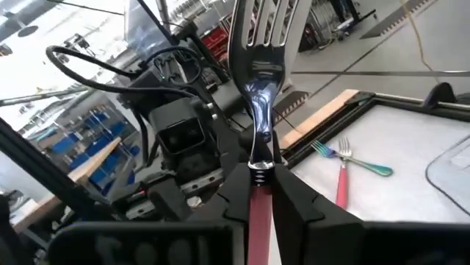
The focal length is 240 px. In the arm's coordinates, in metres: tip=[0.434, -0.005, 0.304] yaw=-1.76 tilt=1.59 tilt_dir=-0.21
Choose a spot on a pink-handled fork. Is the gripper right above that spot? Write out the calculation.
Pink-handled fork: pixel (256, 51)
Where the gripper would land: (260, 174)
Error right in the picture ≈ 0.029 m
Error up in the picture ≈ 0.012 m
Picture right, in the arm's axes = (cos(yaw), sin(yaw)) = (cos(-1.76), sin(-1.76)) = (-0.188, -0.982)
Picture up, in the arm's axes = (-sin(yaw), cos(yaw)) = (0.982, -0.188)
Move = error right · picture right + error up · picture up = 0.029 · (-0.188, -0.982) + 0.012 · (0.982, -0.188) = (0.006, -0.031) m
Target = tip + move = (0.434, -0.005) + (0.006, -0.031) = (0.440, -0.036) m
Distance to move = √(0.006² + (-0.031)²) = 0.032 m
Lined up (within 0.02 m)? 0.032 ≥ 0.02, so no
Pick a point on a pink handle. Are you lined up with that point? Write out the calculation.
Pink handle: pixel (258, 193)
Where the gripper would land: (260, 174)
Error right in the picture ≈ -0.003 m
Error up in the picture ≈ -0.011 m
Picture right, in the arm's axes = (cos(yaw), sin(yaw)) = (cos(-1.76), sin(-1.76)) = (-0.188, -0.982)
Picture up, in the arm's axes = (-sin(yaw), cos(yaw)) = (0.982, -0.188)
Move = error right · picture right + error up · picture up = -0.003 · (-0.188, -0.982) + (-0.011) · (0.982, -0.188) = (-0.010, 0.005) m
Target = tip + move = (0.434, -0.005) + (-0.010, 0.005) = (0.424, 0.000) m
Distance to move = √((-0.010)² + 0.005²) = 0.011 m
Lined up (within 0.02 m)? 0.011 < 0.02, so yes
